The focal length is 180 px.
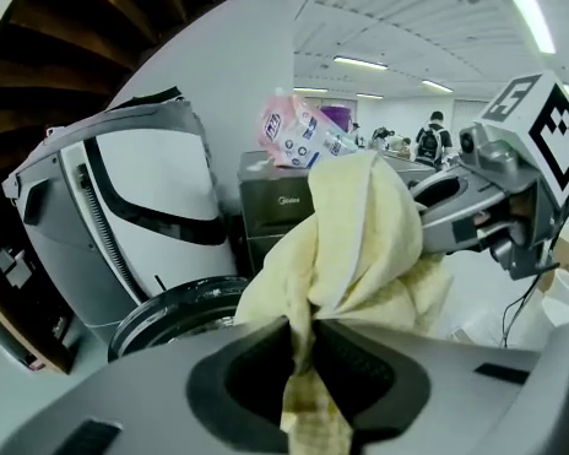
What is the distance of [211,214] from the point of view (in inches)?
23.83

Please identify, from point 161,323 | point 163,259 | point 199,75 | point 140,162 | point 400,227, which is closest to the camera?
point 400,227

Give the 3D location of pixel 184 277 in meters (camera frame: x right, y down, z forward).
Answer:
(-0.324, 0.162, 0.555)

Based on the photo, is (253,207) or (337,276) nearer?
(337,276)

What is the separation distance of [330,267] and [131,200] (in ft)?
1.76

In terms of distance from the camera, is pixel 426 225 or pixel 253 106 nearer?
pixel 426 225

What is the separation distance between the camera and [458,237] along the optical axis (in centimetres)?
9.8

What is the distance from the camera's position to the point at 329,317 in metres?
0.10

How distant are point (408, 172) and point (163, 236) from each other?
0.71 meters

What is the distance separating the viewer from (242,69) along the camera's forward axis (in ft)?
4.08

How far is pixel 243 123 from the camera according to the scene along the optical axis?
4.866 feet

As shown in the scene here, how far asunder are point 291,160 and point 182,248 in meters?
0.41

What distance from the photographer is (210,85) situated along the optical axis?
1239mm

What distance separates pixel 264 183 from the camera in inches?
15.01

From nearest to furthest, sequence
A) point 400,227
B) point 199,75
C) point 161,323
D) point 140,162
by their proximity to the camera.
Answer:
1. point 400,227
2. point 161,323
3. point 140,162
4. point 199,75

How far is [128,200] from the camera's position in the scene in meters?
0.41

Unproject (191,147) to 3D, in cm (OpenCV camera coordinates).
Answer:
(-27.8, -23.4, 49.7)

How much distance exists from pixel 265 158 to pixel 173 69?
4.609 ft

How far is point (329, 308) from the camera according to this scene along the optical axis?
0.328ft

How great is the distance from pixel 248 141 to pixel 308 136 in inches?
53.03

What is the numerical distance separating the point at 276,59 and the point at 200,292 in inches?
73.14

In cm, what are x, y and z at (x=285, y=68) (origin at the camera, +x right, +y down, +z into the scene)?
(-2.0, -142.6, 134.1)

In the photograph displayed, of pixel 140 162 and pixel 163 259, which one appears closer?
pixel 140 162
